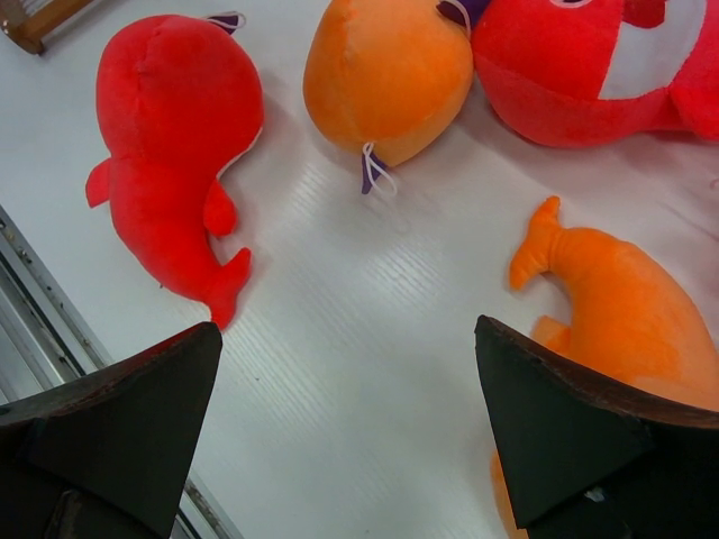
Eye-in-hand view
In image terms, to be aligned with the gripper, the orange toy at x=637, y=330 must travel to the left.
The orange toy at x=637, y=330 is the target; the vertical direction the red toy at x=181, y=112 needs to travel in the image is down.
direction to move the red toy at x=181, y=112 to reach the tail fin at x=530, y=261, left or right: right
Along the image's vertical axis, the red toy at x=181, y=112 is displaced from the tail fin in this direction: up.
